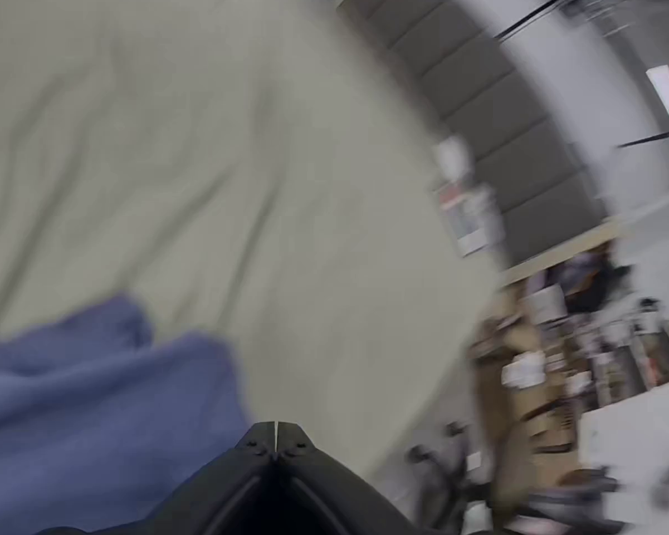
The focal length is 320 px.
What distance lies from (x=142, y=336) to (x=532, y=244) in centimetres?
95.8

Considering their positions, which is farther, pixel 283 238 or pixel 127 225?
pixel 283 238

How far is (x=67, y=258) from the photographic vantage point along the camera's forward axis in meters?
0.140

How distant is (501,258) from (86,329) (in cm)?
97.0

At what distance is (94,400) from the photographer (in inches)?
4.83

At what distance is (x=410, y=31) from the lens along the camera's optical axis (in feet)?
2.789

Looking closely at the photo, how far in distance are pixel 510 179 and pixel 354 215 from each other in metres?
0.665

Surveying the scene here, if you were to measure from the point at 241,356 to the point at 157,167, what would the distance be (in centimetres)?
15.7

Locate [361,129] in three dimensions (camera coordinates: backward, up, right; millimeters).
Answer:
(-533, 243, 54)

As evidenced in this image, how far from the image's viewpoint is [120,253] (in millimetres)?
168

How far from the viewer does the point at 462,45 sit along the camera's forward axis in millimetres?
776

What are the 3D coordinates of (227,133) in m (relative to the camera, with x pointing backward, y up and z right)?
(-0.280, 0.133, -0.100)

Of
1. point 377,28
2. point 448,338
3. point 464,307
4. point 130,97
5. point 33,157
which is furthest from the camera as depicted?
point 377,28

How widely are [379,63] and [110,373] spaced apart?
1102 millimetres

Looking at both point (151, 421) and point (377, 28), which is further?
point (377, 28)

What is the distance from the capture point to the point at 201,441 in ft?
0.510

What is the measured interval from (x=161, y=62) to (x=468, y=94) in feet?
2.819

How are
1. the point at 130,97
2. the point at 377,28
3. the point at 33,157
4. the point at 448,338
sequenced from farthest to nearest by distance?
1. the point at 377,28
2. the point at 448,338
3. the point at 130,97
4. the point at 33,157

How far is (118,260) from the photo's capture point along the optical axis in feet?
0.543

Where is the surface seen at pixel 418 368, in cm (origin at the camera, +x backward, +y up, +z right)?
(-37.3, -12.2, 10.7)

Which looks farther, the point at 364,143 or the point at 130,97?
the point at 364,143

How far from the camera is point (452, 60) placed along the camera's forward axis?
2.657 ft

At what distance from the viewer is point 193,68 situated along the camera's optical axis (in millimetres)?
283
